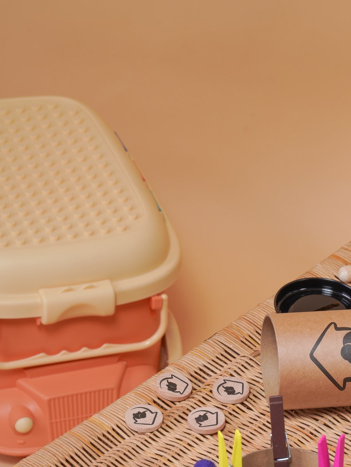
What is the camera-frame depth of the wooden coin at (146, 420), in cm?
207.4
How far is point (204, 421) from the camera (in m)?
2.073
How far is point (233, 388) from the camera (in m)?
2.110
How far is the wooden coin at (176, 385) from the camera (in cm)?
211.3
